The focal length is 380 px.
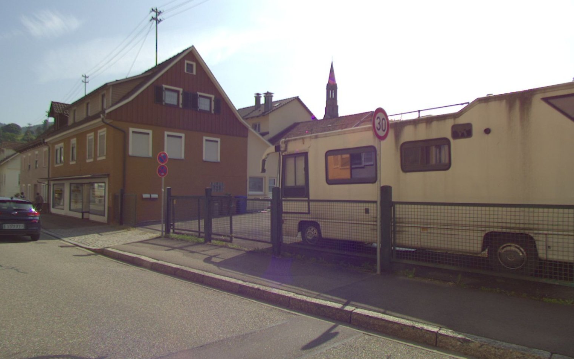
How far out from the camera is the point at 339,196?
355 inches

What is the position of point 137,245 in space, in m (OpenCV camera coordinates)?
(-4.36, 1.87, 10.81)

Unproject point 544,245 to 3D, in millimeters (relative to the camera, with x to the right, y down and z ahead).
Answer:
(4176, 1035, 6241)

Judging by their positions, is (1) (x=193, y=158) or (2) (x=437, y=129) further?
(1) (x=193, y=158)

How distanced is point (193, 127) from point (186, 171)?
2.50 m

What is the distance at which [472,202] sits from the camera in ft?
22.6

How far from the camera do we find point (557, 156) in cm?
610

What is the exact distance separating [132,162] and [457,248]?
639 inches

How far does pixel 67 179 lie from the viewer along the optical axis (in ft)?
69.4

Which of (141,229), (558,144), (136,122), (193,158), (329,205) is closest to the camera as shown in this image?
(558,144)

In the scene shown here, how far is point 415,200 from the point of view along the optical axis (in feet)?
25.4

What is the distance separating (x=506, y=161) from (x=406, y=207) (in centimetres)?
196

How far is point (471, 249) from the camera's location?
701 cm

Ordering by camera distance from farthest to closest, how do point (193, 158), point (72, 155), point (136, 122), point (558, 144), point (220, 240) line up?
1. point (72, 155)
2. point (193, 158)
3. point (136, 122)
4. point (220, 240)
5. point (558, 144)

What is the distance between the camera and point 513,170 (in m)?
6.54

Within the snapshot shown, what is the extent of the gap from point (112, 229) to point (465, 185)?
1442cm

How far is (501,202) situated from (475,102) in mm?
1788

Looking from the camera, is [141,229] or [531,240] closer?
[531,240]

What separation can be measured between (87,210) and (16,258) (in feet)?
45.1

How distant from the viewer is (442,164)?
24.2ft

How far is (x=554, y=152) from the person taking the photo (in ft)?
20.3

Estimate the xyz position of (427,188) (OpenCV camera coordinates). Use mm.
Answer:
(2800, 177, 7595)

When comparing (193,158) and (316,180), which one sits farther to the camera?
(193,158)
